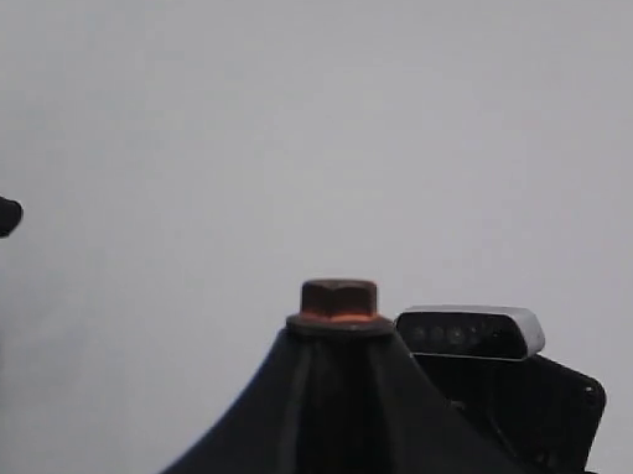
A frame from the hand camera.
How much farther into the scene does the spot at pixel (102, 90) lie than the rusty bolt at (338, 301)? A rough figure will do. Don't use digits.
Fifty-seven centimetres
